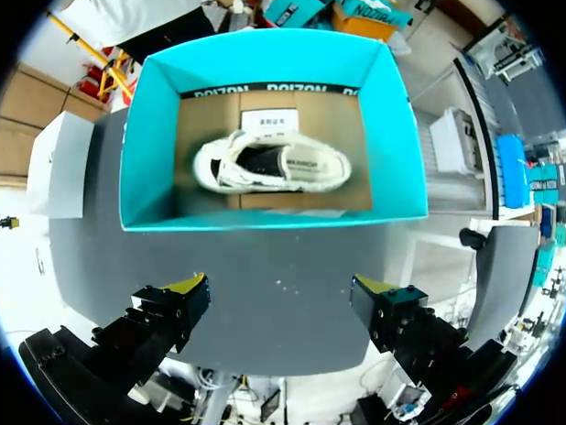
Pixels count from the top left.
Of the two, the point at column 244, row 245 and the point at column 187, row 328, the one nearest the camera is the point at column 187, row 328.
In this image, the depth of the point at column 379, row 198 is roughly 0.315 m.
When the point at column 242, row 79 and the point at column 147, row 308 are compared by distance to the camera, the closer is the point at column 147, row 308.
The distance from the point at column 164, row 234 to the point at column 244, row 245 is 0.176 m.
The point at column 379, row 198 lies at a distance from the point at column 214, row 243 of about 0.314 m.
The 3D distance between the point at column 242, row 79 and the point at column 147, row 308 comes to 0.374 m.
